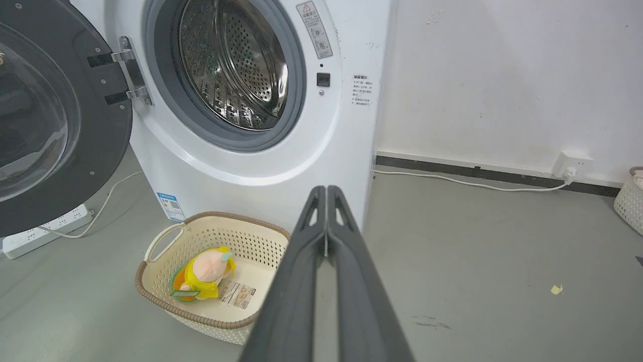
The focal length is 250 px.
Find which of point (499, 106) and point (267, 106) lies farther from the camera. point (499, 106)
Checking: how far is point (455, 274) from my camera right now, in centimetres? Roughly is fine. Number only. 64
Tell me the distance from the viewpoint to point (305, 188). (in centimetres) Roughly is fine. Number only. 53
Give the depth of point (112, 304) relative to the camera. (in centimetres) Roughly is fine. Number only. 58
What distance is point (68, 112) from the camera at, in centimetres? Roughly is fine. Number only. 42
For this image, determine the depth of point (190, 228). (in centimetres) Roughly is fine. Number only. 60
